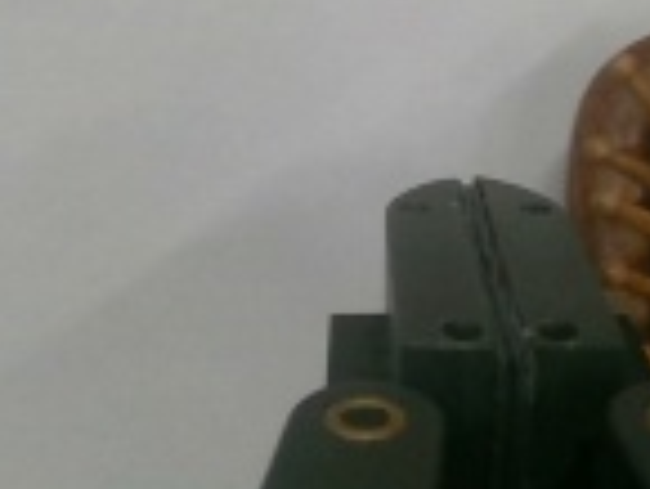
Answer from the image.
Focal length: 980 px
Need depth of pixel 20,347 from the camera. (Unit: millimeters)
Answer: Estimated at 122 mm.
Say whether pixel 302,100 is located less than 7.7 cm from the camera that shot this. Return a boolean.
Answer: false
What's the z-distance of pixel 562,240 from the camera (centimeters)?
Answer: Around 8.9 cm.
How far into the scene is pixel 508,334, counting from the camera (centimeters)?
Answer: I'd estimate 7.8 cm.
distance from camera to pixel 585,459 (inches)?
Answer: The depth is 3.0 in.
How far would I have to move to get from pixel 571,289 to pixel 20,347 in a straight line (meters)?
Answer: ~0.072 m
